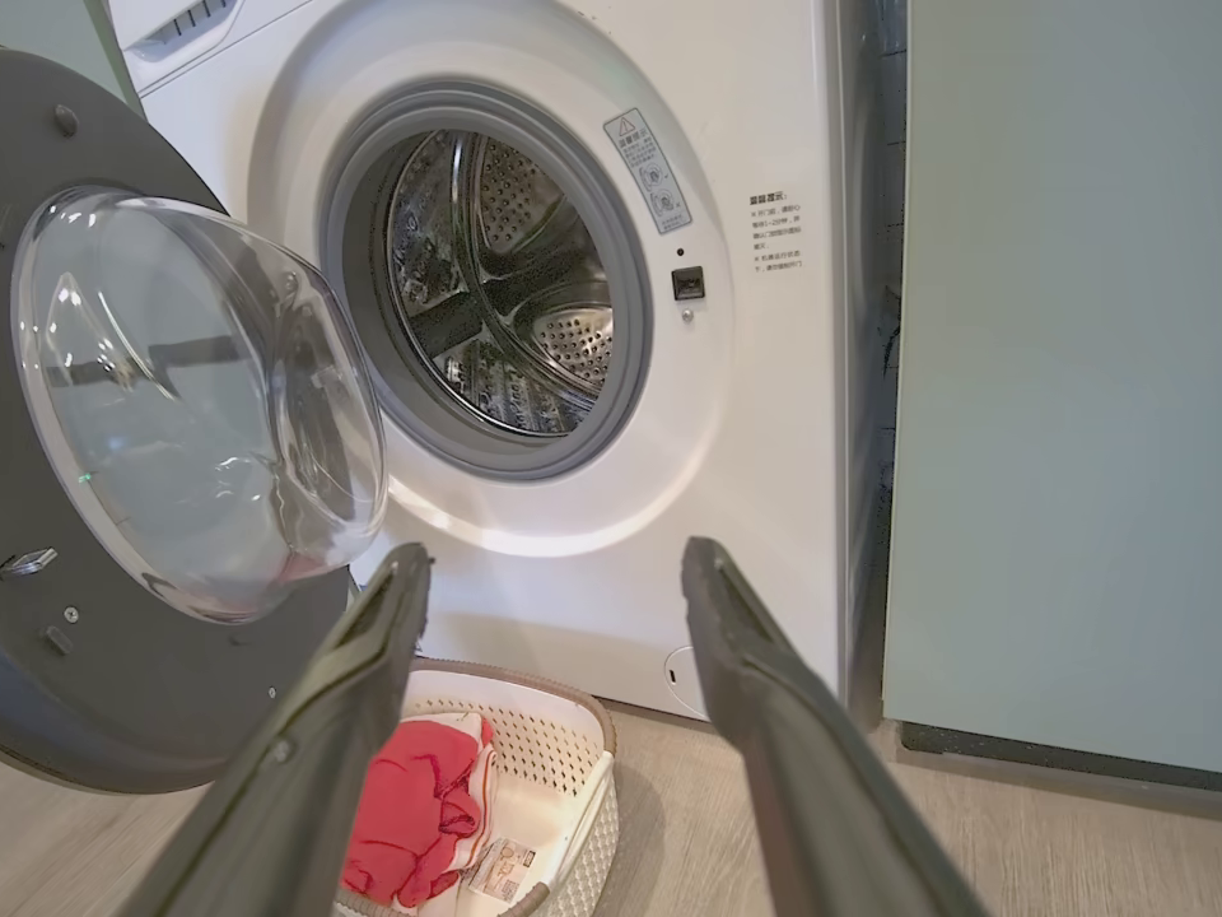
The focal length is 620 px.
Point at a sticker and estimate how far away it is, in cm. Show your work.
Position in the image: (628, 129)
Opposite edges: (620, 116), (679, 226)
Size in pixels = √((679 − 620)² + (226 − 116)²) = 125 px
True size ≈ 8.1 cm
Distance = focal length × true size ÷ size in pixels = 620 × 8.1 ÷ 125 = 40.2 cm
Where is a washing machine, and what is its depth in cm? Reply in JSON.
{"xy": [565, 182], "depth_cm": 44.1}
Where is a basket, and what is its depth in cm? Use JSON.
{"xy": [554, 727], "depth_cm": 59.6}
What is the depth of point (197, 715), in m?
0.342
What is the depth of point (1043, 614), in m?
0.441
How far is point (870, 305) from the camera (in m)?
0.418
